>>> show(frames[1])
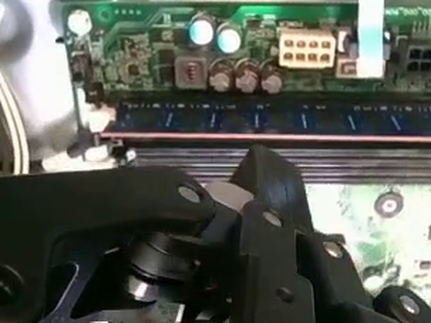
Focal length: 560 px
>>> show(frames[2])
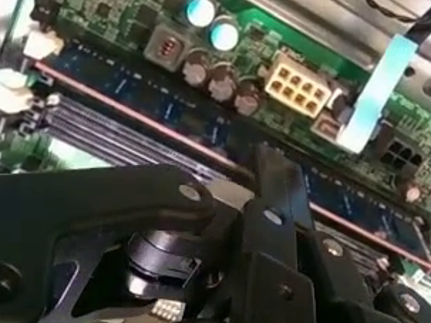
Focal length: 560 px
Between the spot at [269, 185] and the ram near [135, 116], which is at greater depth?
The ram near [135, 116]
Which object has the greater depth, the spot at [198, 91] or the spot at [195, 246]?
The spot at [198, 91]
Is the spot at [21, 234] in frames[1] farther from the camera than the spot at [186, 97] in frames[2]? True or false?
False
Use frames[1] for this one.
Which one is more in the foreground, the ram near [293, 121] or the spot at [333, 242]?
The spot at [333, 242]
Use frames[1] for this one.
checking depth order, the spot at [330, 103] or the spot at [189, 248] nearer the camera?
The spot at [189, 248]
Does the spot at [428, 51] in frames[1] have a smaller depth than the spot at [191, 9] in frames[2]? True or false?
False
